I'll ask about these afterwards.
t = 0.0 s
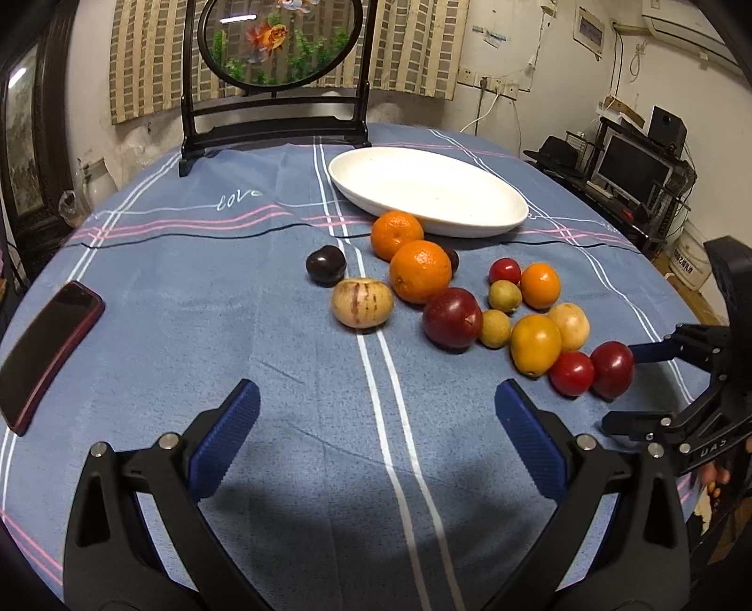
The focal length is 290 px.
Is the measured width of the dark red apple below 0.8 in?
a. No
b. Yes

a

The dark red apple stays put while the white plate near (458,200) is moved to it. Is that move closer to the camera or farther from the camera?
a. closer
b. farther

a

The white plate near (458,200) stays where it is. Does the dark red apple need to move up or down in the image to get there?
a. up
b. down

a

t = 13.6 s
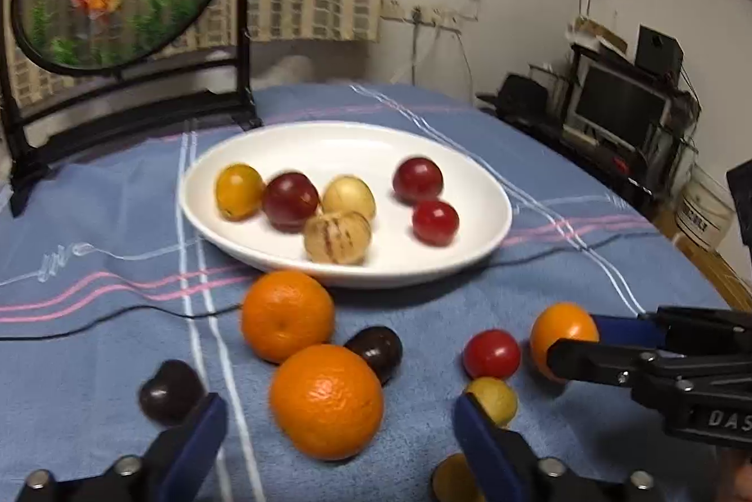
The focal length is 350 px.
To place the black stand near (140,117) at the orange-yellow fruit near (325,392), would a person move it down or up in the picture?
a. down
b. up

a

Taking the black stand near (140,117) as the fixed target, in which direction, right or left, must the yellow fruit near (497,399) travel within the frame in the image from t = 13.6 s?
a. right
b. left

b

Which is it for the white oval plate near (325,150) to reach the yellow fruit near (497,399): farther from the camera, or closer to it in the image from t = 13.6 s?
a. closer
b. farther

a

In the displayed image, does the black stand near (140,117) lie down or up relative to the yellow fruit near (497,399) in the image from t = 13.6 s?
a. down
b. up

b

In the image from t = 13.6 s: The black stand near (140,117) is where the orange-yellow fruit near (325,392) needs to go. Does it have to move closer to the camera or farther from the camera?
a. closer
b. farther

b

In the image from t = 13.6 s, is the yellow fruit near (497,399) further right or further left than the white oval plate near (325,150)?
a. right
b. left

a

